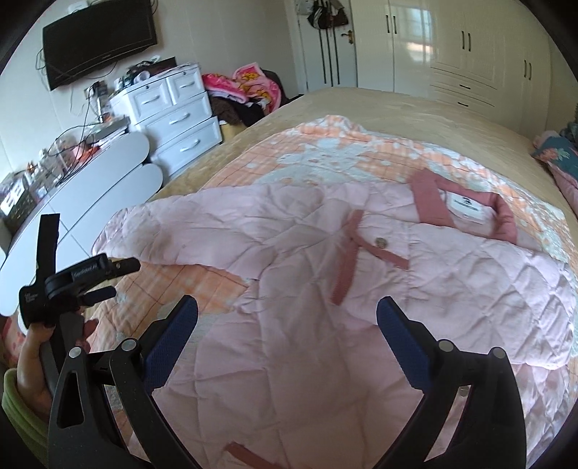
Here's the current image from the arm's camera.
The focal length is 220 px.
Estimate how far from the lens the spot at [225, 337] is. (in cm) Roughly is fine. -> 21 cm
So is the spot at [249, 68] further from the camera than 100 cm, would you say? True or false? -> true
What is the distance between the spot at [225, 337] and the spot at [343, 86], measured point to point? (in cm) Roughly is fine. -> 322 cm
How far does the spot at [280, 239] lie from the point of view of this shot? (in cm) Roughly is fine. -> 29 cm
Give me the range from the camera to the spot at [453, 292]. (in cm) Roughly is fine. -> 19 cm
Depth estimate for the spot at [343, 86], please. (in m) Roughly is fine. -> 2.45 m
